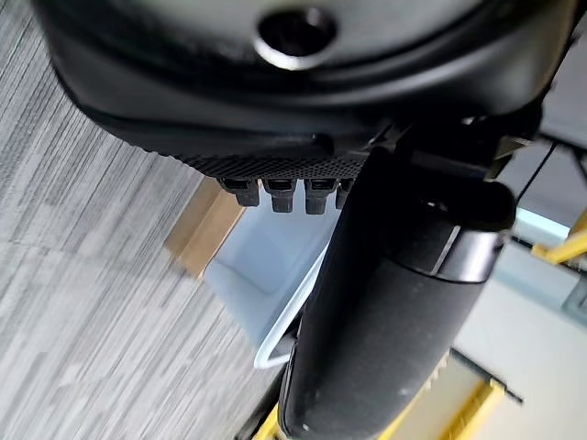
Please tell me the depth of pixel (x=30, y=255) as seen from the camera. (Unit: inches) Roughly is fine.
21 inches
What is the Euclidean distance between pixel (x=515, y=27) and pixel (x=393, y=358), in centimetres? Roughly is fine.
7 centimetres
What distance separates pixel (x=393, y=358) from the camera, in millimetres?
65 millimetres
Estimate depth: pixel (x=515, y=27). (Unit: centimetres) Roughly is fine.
4 centimetres
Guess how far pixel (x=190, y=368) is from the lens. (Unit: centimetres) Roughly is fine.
128 centimetres
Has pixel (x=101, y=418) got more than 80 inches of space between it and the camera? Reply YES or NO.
NO
